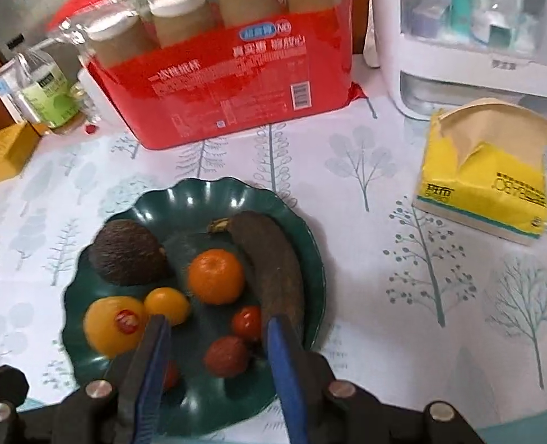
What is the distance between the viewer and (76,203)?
1.267ft

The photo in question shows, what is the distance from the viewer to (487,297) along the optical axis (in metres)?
0.249

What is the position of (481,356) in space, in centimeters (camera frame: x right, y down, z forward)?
(17.2, 10.3, 22.3)

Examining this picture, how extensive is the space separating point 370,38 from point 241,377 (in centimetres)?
48.7

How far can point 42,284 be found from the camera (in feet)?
1.054

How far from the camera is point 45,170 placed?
446 millimetres

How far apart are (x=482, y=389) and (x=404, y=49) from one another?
12.23 inches

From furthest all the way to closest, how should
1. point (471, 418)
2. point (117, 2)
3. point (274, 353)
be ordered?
1. point (117, 2)
2. point (471, 418)
3. point (274, 353)

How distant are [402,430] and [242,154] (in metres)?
0.348

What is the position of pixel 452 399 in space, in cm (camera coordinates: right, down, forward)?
(14.2, 13.0, 21.0)

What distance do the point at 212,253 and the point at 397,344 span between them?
0.536 feet

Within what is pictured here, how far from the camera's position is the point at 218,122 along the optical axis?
15.25 inches

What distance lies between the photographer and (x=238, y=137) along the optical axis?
404mm

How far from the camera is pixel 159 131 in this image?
1.254ft

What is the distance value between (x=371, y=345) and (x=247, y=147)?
25.5 cm

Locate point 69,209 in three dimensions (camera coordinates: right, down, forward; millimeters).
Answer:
(-260, -19, 383)

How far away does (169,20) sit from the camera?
270 mm

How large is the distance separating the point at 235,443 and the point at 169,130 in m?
0.336

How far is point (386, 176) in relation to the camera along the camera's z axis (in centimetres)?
33.7

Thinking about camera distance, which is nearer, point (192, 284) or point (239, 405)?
point (239, 405)

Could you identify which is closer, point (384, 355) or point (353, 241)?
point (384, 355)

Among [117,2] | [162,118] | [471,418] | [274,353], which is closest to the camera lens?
[274,353]

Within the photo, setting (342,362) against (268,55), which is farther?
(268,55)
